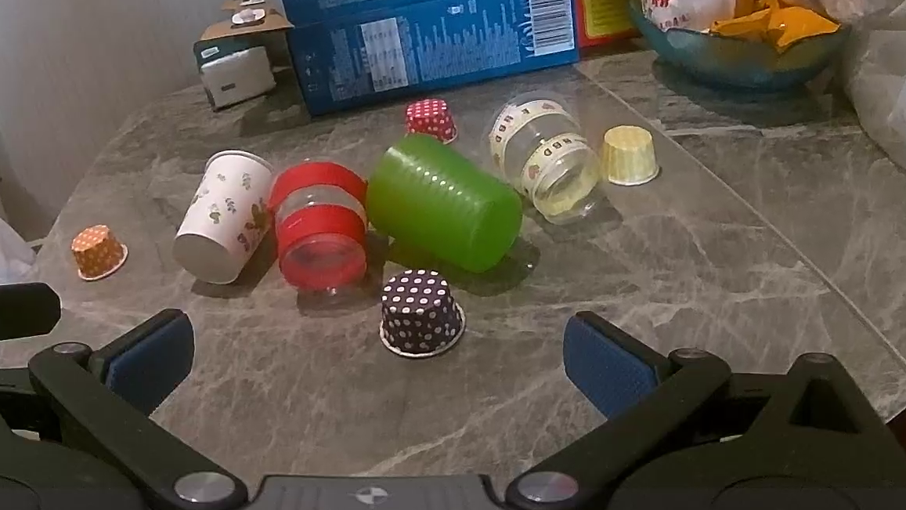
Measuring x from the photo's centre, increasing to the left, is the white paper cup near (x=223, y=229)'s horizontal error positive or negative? positive
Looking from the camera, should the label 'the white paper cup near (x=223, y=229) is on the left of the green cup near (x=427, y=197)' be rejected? no
